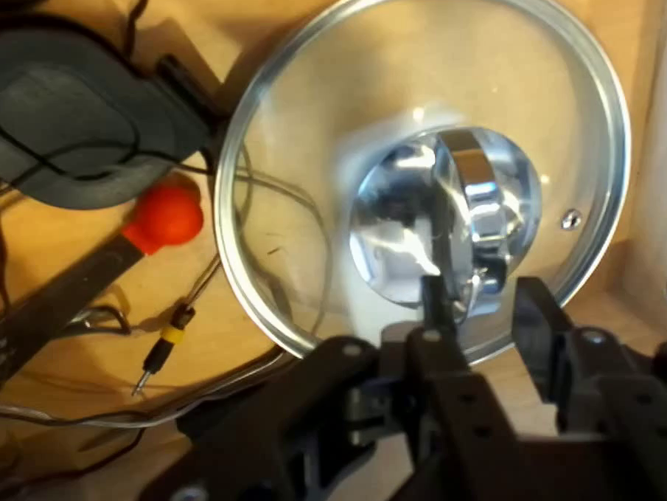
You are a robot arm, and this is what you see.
Question: distance camera the spot at (161, 190)
Use millimetres.
Answer: 188 millimetres

Question: What's farther from the viewpoint: the spot at (657, 83) or the spot at (96, 99)?
Answer: The spot at (657, 83)

Question: I want to know how far the spot at (111, 487) is from the camera. Use millimetres.
Answer: 253 millimetres

Question: Looking at this photo, what's the depth of the spot at (132, 130) (millimetres)?
Answer: 170 millimetres

Question: Guess how far the spot at (444, 18) is from the lens. Use millimetres.
Answer: 181 millimetres

